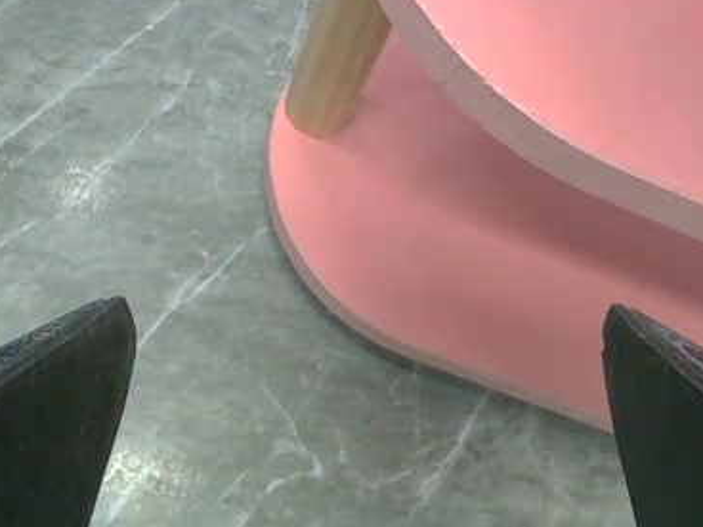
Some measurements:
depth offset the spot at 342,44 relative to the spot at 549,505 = -6.0 centimetres
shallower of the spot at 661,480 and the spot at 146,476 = the spot at 661,480
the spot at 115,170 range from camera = 36.9 centimetres
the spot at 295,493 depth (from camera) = 34.1 centimetres
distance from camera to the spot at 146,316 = 35.1 centimetres
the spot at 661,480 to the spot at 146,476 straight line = 25.3 centimetres
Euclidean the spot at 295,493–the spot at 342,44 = 18.0 centimetres
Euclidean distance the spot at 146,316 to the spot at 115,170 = 6.8 centimetres
